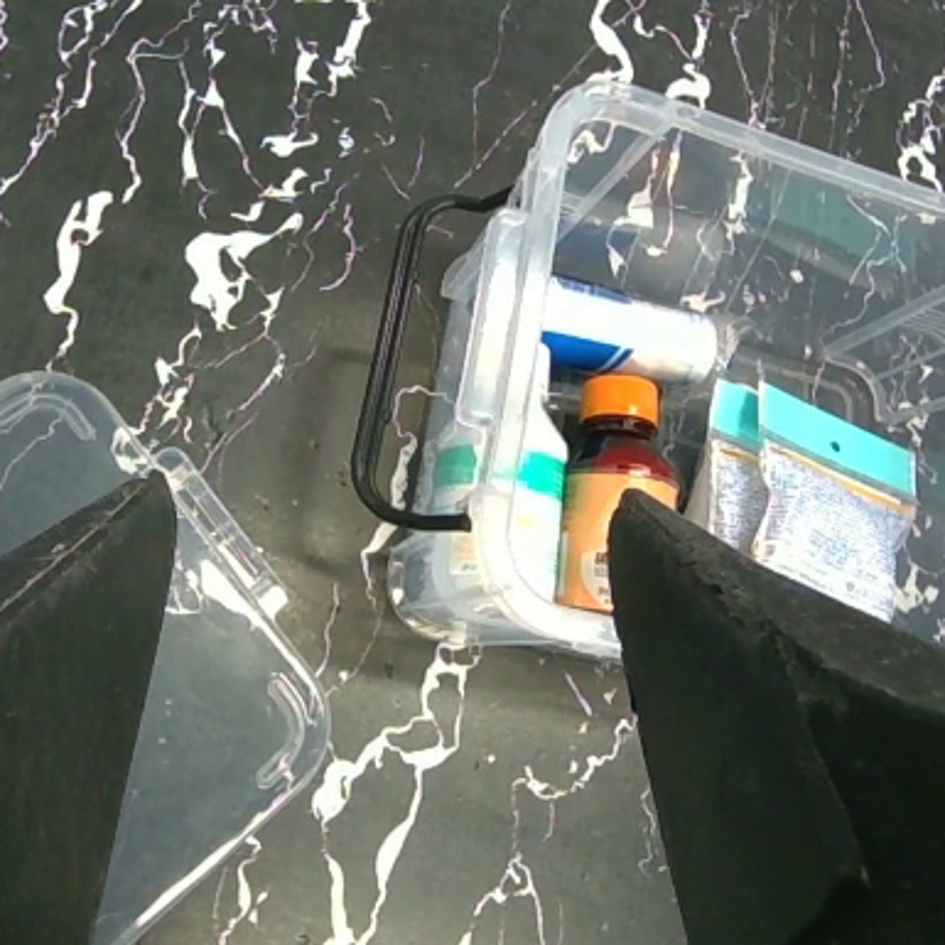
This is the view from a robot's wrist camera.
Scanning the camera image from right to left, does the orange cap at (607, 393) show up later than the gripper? no
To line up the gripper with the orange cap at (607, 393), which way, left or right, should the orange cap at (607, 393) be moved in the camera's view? left
